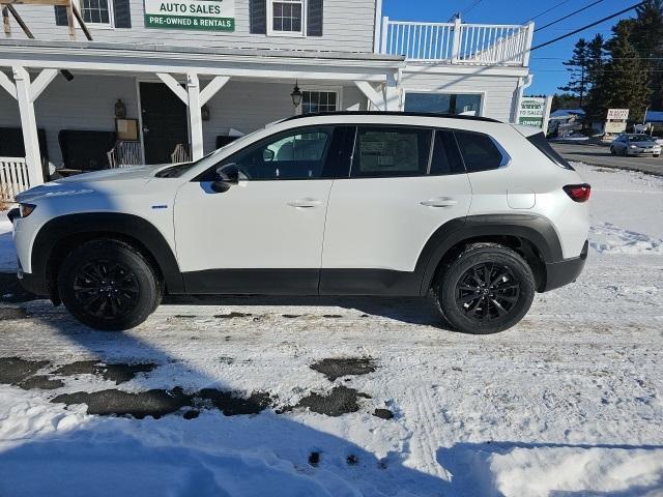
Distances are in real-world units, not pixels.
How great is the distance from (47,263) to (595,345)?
445 centimetres

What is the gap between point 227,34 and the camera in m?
11.2

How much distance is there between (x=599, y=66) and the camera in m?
69.9

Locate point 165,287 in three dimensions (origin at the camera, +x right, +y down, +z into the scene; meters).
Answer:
(-1.39, 0.32, 3.74)

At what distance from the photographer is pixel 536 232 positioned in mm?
3549

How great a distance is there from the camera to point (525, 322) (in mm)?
4074

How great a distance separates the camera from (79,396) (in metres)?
2.82

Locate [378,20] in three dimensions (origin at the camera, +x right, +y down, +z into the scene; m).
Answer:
(1.19, -5.76, 11.31)

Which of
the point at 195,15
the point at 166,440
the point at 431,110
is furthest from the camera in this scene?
the point at 431,110

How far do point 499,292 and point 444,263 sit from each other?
51 centimetres

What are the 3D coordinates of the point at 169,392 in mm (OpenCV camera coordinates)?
(-1039, 926, 2875)

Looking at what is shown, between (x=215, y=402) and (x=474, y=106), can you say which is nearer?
(x=215, y=402)

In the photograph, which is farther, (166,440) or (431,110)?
(431,110)

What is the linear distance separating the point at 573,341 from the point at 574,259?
0.68 m

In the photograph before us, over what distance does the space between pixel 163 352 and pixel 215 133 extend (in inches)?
377

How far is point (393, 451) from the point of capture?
240 centimetres

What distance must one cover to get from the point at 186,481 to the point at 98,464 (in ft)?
1.56

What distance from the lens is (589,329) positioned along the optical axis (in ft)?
12.9

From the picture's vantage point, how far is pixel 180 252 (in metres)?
3.56

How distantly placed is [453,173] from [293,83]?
29.8 ft

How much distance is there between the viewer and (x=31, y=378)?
3.01 metres

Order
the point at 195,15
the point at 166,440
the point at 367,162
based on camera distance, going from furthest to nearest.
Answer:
the point at 195,15 → the point at 367,162 → the point at 166,440

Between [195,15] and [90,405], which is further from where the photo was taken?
[195,15]
